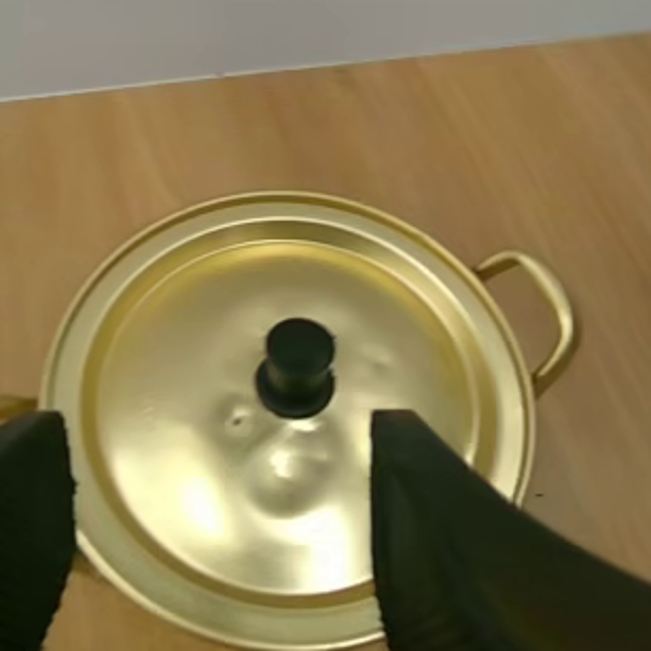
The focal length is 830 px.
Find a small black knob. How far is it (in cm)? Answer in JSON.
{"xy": [295, 378], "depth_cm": 26.4}
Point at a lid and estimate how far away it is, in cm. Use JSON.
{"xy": [230, 355], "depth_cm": 29.2}
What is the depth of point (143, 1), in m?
0.422
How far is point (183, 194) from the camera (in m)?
0.425
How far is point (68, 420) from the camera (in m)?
0.273
